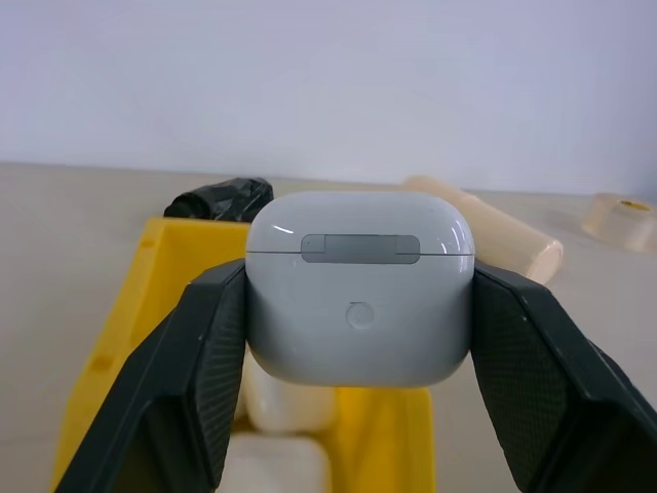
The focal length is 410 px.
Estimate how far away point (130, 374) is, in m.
0.061
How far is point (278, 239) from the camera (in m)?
0.087
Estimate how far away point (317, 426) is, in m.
0.208
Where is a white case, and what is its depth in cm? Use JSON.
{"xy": [359, 274], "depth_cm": 8.7}
